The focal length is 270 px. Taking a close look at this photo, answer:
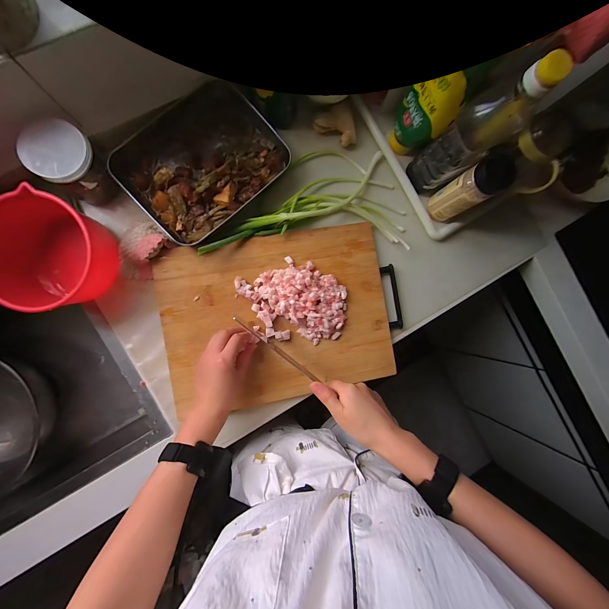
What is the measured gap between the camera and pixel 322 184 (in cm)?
52.7

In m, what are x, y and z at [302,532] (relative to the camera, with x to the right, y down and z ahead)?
(-0.002, 0.204, 0.243)

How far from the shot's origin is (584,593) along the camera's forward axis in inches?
8.96

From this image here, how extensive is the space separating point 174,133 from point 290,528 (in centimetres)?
58.8

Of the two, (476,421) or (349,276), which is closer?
(349,276)

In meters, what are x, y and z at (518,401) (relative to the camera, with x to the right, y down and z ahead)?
(0.803, 0.364, 1.022)

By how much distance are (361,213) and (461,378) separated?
110.5cm

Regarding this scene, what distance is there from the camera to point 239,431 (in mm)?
493

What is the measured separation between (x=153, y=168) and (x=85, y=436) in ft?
2.088

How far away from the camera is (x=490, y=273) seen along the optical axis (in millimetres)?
569

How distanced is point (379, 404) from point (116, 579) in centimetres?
32.5

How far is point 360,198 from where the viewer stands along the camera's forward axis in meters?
0.536

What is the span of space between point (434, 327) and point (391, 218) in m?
0.845

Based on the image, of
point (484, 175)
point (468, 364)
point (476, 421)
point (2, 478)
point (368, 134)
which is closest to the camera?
point (484, 175)

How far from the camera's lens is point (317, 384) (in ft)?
1.226

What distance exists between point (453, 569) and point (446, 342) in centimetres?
116.3

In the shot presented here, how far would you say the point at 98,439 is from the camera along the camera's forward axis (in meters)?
0.647

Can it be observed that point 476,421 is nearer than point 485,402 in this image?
No

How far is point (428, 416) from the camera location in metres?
1.529

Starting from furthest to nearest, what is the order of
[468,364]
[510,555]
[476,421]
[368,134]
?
[476,421]
[468,364]
[368,134]
[510,555]

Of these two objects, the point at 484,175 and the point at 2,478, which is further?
the point at 2,478

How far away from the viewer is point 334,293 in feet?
1.612

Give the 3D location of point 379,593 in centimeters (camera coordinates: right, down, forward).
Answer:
(5.0, 19.2, 18.2)
